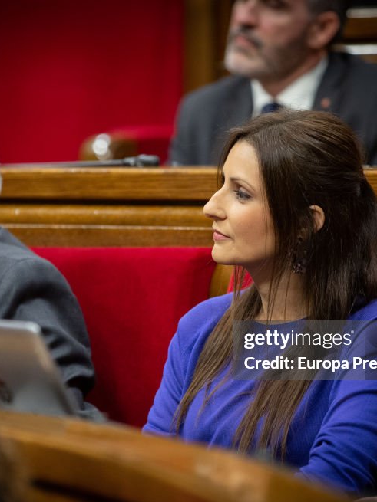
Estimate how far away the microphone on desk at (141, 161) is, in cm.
533.6
